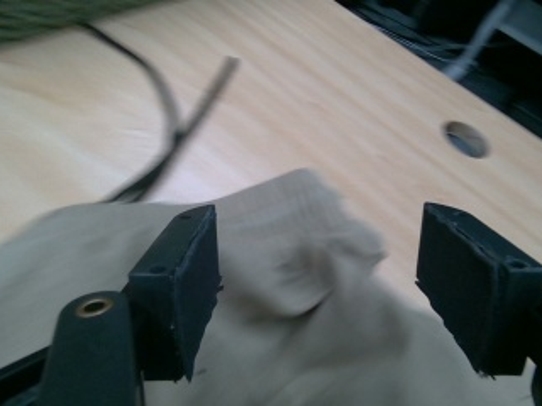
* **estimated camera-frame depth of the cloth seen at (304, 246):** 237 mm
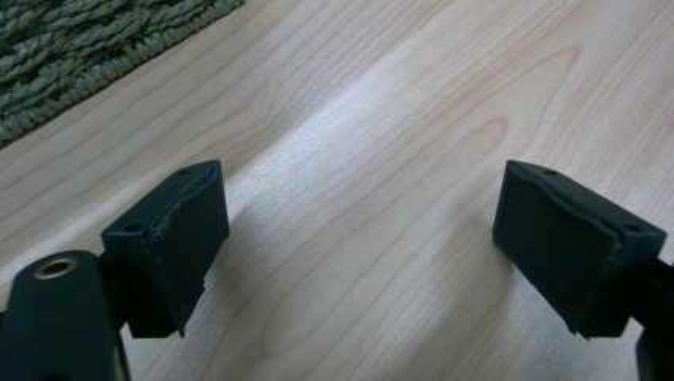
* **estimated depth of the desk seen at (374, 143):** 115 mm
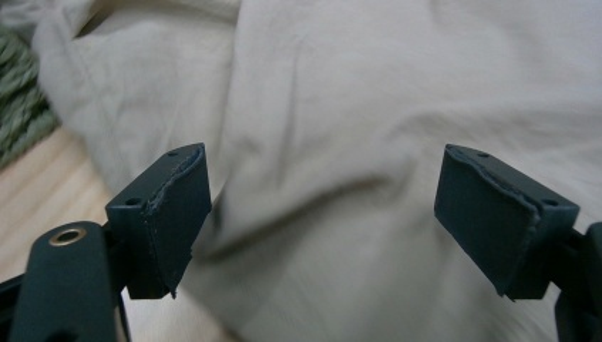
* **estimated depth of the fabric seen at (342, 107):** 111 mm
